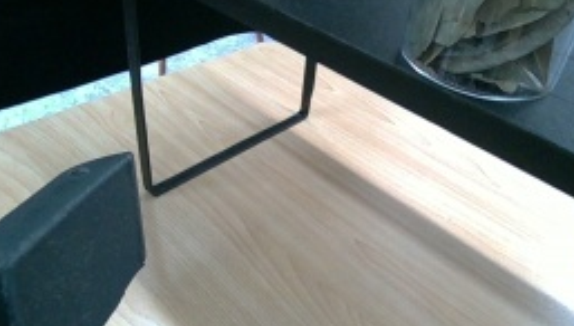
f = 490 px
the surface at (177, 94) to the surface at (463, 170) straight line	32.5 cm.
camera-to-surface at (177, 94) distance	55.7 cm.
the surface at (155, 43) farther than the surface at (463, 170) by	88.1 cm.
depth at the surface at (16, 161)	45.2 cm.
